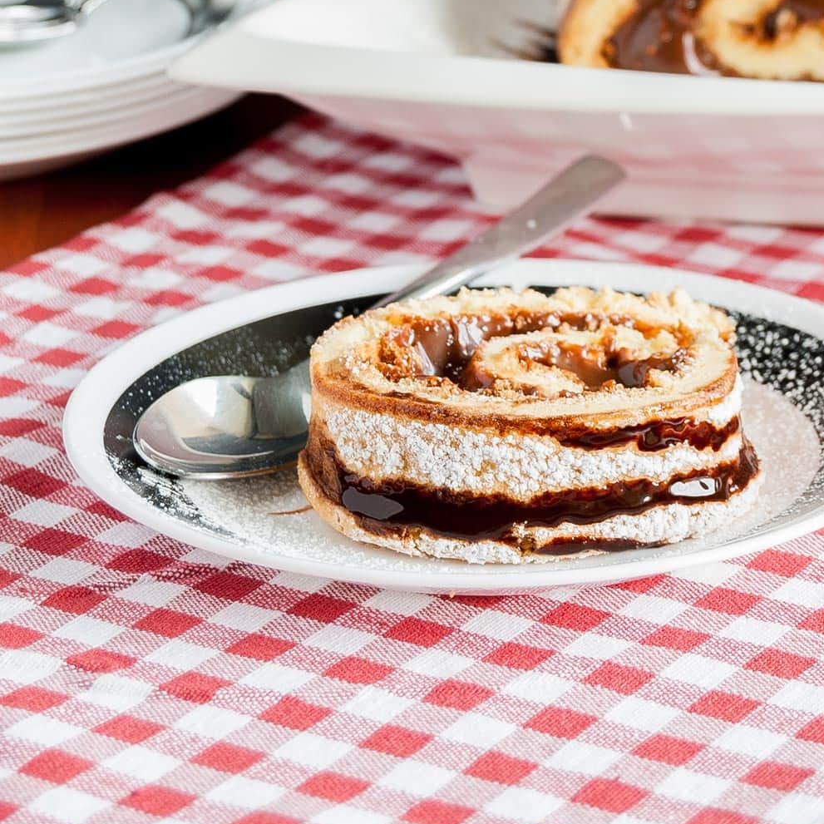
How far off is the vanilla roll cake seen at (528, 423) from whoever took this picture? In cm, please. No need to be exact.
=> Somewhere near 57 cm.
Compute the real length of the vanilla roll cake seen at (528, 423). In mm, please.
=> My estimate is 94 mm.
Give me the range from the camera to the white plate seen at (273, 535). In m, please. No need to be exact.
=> Estimated at 0.60 m.
